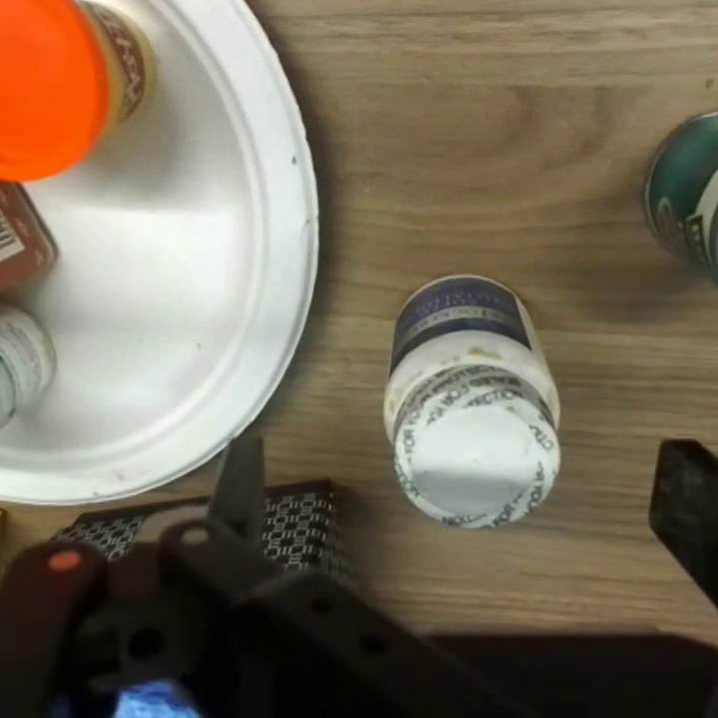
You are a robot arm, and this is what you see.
- If this photo were placed immediately to the left of another photo, would the white-capped bottle located at (473, 399) be closer to the join than to this photo's outer edge?
= yes
- If the camera pans right, will the plate located at (161, 259) drift toward the middle of the frame?
= no
- Does the plate located at (161, 259) appear somewhere other than left of the photo's centre?
= no
